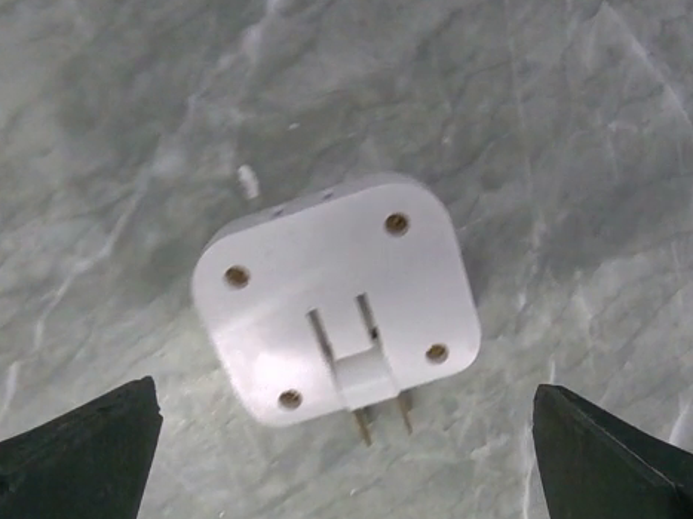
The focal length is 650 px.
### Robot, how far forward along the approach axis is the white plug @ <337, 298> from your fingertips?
2 cm

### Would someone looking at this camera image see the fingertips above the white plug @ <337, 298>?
no

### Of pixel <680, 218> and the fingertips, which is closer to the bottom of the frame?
the fingertips

